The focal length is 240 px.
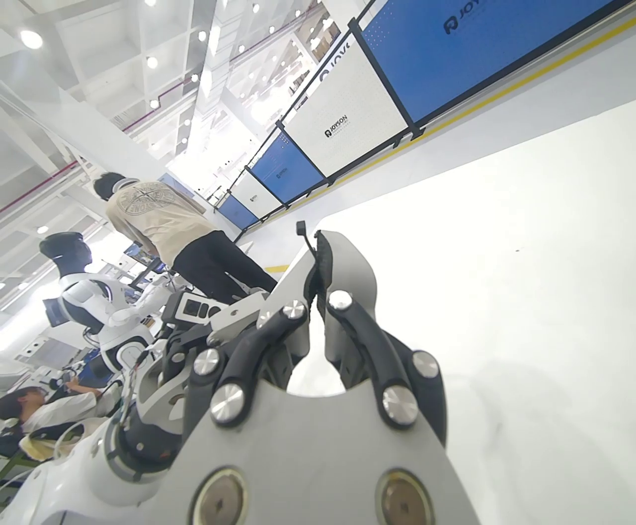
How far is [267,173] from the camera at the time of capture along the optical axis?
3427 mm

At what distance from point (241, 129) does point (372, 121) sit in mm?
3899

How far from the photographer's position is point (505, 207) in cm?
30.0

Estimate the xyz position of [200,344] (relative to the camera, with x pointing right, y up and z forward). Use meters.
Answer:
(-0.091, -0.069, 0.167)

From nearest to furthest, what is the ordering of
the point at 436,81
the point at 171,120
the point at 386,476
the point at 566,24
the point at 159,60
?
the point at 386,476 → the point at 566,24 → the point at 436,81 → the point at 159,60 → the point at 171,120

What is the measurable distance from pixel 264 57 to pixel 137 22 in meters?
2.187

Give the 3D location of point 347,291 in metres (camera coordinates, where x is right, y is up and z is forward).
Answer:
(0.011, -0.016, 0.096)

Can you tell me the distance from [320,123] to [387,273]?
2.596 m

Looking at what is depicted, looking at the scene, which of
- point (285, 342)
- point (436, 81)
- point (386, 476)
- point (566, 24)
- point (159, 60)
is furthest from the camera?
point (159, 60)

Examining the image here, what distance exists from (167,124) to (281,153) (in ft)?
12.061

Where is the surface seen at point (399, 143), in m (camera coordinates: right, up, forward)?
(0.785, 1.105, 2.285)

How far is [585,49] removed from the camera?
129.3cm

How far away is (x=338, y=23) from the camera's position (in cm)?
361.0

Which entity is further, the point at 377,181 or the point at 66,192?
the point at 66,192

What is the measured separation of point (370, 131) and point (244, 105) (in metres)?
4.013

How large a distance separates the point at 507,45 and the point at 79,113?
549.6 cm

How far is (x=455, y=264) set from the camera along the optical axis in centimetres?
30.0

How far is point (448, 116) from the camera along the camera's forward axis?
1.928 m

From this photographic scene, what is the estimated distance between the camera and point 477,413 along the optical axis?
19.2 cm

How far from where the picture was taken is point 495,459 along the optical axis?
168 millimetres

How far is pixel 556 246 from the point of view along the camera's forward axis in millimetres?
232

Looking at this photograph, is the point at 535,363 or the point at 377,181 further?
the point at 377,181

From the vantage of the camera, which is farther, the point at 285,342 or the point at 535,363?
the point at 535,363
